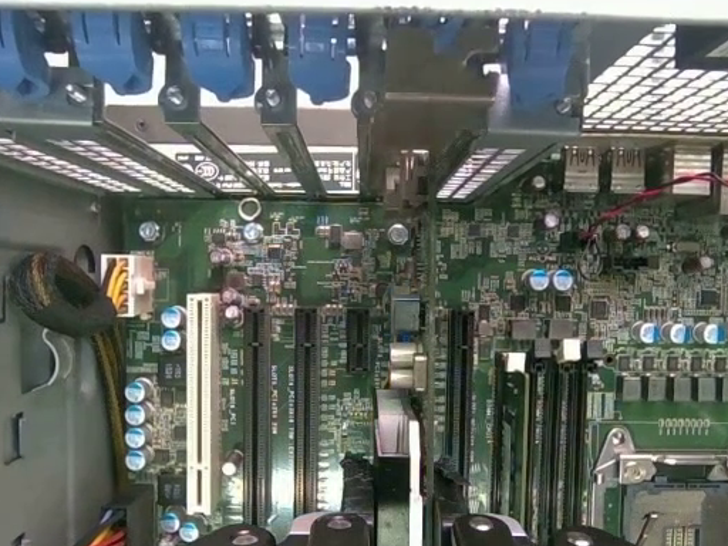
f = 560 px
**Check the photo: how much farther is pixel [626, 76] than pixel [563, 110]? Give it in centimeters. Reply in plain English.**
2.3cm, approximately.

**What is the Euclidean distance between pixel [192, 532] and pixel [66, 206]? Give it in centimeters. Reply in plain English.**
Roughly 13.4cm.

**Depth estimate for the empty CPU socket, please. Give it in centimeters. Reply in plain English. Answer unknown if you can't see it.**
Around 22.4cm.

